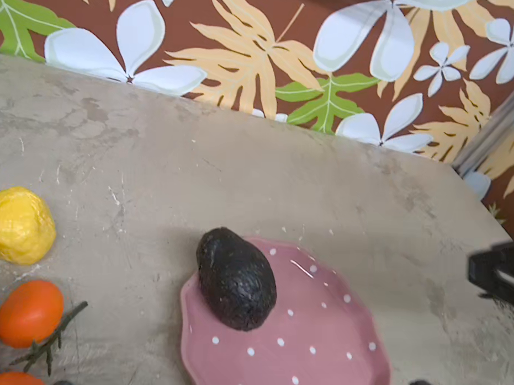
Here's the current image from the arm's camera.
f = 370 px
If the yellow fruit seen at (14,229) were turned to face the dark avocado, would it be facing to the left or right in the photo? Right.
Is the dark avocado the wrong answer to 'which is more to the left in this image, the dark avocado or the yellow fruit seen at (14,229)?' Yes.
